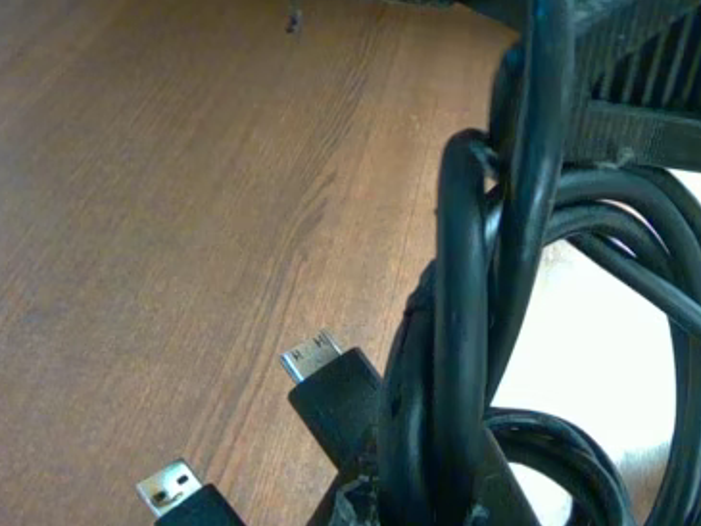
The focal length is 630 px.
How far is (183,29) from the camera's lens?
2.273 ft

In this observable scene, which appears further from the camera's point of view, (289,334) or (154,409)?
(289,334)

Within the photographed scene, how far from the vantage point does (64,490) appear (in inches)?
15.13

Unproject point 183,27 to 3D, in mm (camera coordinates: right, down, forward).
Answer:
(-178, -255, 696)

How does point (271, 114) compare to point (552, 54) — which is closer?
point (552, 54)

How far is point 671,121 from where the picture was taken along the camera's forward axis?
3.80 inches

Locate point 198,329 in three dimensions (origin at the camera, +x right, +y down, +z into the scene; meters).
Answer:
(-0.103, 0.046, 0.457)

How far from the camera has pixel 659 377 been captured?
18.00 inches

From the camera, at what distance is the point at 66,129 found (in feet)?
1.892

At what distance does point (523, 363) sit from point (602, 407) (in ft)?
0.213

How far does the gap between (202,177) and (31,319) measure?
17.2cm

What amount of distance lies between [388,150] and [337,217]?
103mm

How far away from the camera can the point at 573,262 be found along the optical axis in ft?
1.727

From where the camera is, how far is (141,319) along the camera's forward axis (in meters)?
0.459

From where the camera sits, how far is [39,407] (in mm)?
415

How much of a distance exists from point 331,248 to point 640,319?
26.1 cm

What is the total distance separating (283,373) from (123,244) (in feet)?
0.544

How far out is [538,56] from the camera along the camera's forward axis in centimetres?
7.7

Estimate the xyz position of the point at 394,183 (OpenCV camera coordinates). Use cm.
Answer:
(4.2, -7.3, 56.8)

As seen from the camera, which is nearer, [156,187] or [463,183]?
[463,183]

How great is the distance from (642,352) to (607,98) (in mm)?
434

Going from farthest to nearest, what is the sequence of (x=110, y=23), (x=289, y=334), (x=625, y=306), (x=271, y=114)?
(x=110, y=23) → (x=271, y=114) → (x=625, y=306) → (x=289, y=334)

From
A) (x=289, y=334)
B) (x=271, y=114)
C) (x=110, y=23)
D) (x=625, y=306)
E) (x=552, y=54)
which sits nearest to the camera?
(x=552, y=54)
